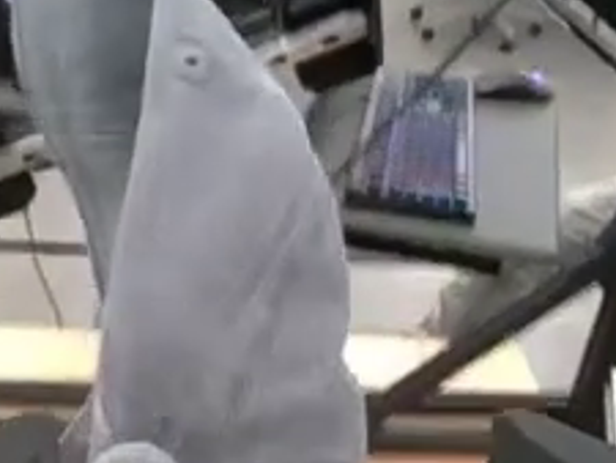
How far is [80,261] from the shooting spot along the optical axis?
264.1 cm

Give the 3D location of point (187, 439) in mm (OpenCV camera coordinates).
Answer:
(-20, 34, 144)

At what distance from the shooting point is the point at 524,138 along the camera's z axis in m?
1.31

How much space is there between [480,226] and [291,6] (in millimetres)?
779

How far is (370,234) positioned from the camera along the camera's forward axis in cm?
107.6

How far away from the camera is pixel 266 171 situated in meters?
0.15

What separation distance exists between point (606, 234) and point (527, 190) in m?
0.41

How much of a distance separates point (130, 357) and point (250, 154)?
0.04m

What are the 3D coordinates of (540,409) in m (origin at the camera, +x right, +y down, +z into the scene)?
(0.221, 0.173, 0.888)

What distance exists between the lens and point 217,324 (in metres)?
0.15

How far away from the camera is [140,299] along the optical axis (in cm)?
14.3

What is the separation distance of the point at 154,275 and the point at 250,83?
37 millimetres

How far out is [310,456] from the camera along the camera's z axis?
0.502 ft

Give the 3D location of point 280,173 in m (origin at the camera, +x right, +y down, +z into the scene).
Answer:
(-0.005, -0.010, 0.153)

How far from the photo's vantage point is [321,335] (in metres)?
0.16

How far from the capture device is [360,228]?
1.08 metres
